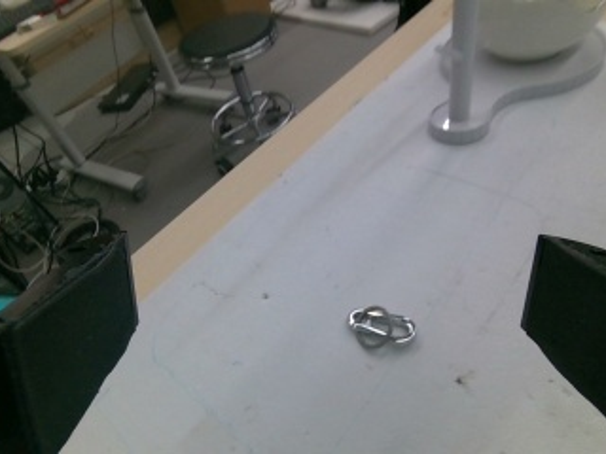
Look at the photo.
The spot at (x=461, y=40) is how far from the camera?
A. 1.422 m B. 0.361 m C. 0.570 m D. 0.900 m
B. 0.361 m
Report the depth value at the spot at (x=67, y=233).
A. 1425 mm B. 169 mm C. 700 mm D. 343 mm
A. 1425 mm
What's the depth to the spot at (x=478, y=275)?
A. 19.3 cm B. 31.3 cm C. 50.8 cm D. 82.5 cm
B. 31.3 cm
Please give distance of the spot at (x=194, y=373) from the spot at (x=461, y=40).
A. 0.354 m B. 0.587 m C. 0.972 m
A. 0.354 m
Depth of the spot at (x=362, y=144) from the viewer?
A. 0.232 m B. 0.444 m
B. 0.444 m
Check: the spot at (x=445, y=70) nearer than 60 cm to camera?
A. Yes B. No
A. Yes
